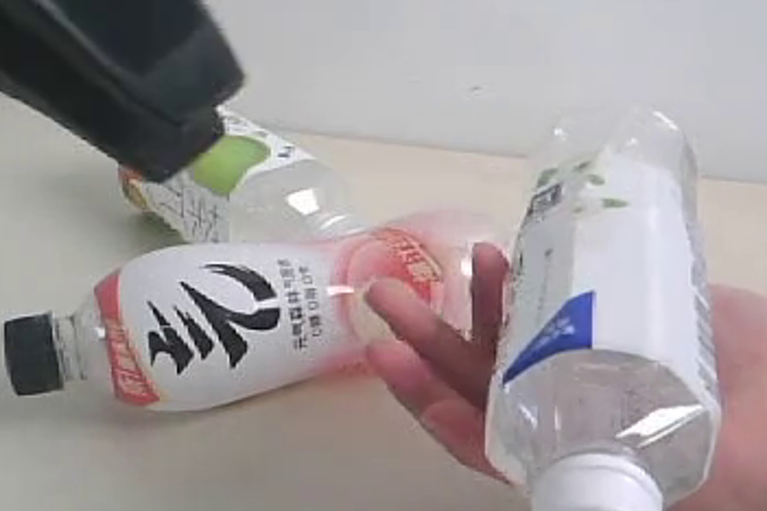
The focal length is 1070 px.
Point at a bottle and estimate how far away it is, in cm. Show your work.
Location: (206, 324)
Edges: (243, 244), (263, 391)
Apparent span = sqrt((263 - 243)**2 + (391 - 244)**2) = 148 px
Physical span ~ 6.0 cm
Distance from the camera = focal length * physical span / apparent span = 1070 * 6.0 / 148 = 43.4 cm
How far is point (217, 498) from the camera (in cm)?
41.1
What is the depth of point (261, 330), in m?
0.424
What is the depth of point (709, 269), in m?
0.590
